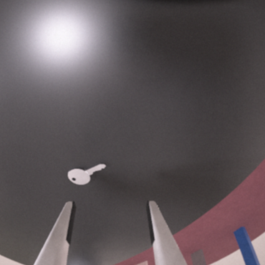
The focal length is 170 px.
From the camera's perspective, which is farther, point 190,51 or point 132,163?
point 132,163

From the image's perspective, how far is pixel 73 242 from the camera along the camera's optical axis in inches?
9.06

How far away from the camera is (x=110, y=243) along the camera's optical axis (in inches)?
9.11

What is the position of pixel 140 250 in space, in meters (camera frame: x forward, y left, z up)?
(0.256, -0.019, -0.208)

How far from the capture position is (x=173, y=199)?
0.576 ft

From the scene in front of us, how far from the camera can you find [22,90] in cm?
10.2

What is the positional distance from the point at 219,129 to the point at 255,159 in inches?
3.03

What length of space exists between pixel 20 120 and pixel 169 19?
129 millimetres

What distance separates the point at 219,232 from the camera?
2.072 meters

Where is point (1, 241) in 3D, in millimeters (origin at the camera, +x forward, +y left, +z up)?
(261, 298, -263)

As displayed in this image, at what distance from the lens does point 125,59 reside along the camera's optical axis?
99 mm

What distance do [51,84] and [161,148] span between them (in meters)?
0.096

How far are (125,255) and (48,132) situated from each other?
0.284 meters

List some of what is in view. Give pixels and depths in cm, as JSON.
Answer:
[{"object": "key", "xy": [83, 173], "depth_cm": 14.2}]

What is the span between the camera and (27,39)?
0.277 feet

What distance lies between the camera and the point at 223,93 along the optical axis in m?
0.115
